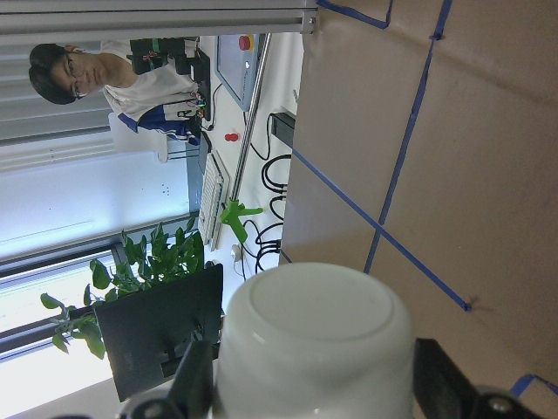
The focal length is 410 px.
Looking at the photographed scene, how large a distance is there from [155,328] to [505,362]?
842mm

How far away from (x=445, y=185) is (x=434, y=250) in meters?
0.09

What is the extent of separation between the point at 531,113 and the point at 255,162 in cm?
72.9

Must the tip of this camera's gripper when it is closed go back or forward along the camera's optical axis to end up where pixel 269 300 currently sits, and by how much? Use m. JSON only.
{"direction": "back", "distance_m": 0.029}

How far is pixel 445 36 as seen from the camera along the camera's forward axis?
40.6 cm

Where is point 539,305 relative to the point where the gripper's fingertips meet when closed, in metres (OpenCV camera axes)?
(0.235, 0.034, 0.225)

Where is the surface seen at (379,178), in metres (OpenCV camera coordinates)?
(0.132, -0.041, 0.541)

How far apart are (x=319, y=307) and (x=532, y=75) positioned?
32.6 cm

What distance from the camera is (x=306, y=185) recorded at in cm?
71.2

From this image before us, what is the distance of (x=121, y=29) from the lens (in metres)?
0.45

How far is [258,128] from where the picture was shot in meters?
0.97

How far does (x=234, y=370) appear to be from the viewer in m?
0.12

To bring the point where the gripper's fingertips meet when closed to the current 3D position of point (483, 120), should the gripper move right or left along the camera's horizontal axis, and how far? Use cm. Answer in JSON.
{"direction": "right", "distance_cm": 18.4}

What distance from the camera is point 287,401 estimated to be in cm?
11.5

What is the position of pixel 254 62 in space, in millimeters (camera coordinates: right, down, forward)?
(-57, -312, 862)

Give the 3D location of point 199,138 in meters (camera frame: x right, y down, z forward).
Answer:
(-0.328, -0.286, 1.631)

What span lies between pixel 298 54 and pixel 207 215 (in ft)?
2.56

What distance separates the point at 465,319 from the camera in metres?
0.47

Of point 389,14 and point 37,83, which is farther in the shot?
point 37,83

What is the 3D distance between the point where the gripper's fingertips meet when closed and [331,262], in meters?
0.55

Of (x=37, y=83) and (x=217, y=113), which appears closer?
(x=217, y=113)

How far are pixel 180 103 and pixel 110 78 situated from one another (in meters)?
0.26

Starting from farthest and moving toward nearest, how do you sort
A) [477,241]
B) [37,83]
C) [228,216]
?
1. [37,83]
2. [228,216]
3. [477,241]

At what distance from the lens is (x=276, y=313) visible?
0.413 feet

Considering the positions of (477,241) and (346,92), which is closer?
(477,241)

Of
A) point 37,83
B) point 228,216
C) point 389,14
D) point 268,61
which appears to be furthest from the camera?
point 37,83

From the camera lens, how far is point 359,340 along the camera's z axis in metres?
0.12
